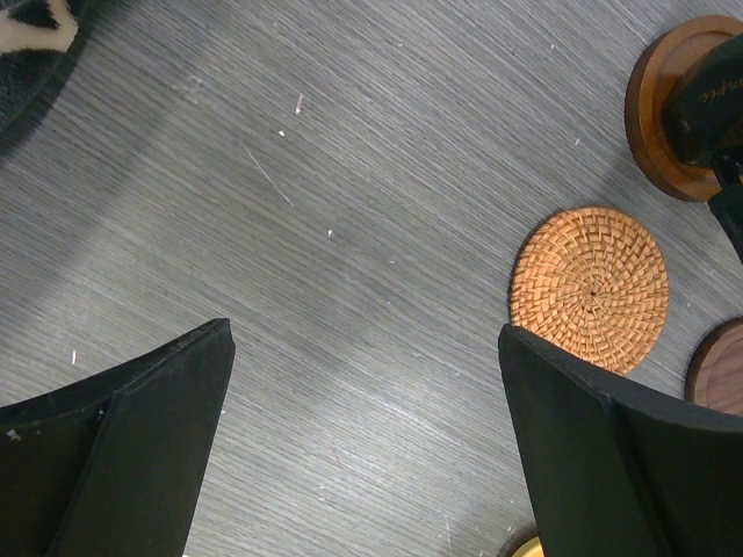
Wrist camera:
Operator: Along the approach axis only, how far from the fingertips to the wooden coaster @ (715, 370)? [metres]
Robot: Roughly 0.058 m ahead of the tips.
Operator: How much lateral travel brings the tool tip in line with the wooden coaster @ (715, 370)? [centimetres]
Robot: That's 22.3 cm to the right.
